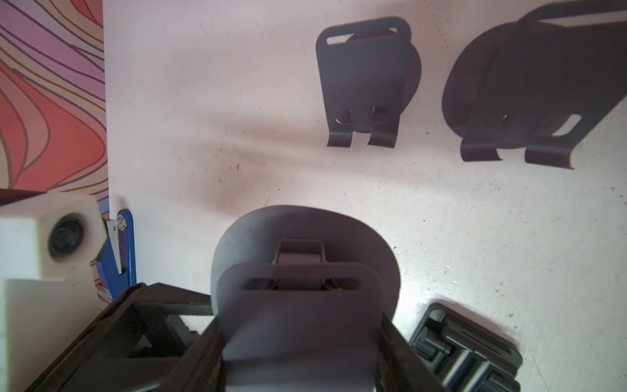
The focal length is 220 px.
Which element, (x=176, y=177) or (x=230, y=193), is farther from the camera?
(x=176, y=177)

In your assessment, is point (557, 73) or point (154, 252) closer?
point (557, 73)

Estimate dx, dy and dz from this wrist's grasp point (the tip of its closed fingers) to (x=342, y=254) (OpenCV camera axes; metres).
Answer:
(0.016, -0.027, 0.000)

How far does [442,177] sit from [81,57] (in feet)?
2.003

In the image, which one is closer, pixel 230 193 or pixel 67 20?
pixel 230 193

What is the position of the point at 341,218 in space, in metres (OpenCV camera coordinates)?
(0.016, 0.009, 0.093)

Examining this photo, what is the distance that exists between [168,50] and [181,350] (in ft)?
1.222

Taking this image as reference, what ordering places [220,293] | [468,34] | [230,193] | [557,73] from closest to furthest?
1. [220,293]
2. [557,73]
3. [468,34]
4. [230,193]

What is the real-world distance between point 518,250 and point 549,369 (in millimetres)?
93

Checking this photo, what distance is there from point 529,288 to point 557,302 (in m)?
0.018

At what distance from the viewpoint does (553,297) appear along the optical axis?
0.563 feet

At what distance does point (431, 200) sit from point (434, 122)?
0.064 m

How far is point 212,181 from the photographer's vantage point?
0.308 meters

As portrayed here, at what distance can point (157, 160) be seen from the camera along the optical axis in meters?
0.353

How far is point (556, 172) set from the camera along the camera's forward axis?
16.4 cm

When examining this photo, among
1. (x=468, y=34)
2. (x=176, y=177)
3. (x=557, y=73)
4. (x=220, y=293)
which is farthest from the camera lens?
(x=176, y=177)

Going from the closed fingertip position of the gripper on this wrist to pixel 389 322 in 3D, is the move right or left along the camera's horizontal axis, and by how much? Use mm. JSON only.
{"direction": "right", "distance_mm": 30}

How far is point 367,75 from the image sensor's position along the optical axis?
15.6 centimetres

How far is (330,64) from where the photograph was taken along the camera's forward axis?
6.16 inches

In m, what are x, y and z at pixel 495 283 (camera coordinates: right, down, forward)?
(0.163, 0.069, 0.186)

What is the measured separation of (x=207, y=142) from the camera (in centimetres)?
30.5

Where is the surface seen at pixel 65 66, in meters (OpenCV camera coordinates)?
(-0.418, -0.213, 0.386)

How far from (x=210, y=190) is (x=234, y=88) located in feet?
0.436

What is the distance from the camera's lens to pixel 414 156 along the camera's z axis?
20.1 centimetres

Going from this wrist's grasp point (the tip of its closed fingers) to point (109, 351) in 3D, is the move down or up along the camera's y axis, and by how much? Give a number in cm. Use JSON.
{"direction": "down", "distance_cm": 2.5}

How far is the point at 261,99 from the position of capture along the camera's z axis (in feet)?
0.860

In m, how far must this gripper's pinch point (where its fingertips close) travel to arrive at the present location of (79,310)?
0.127
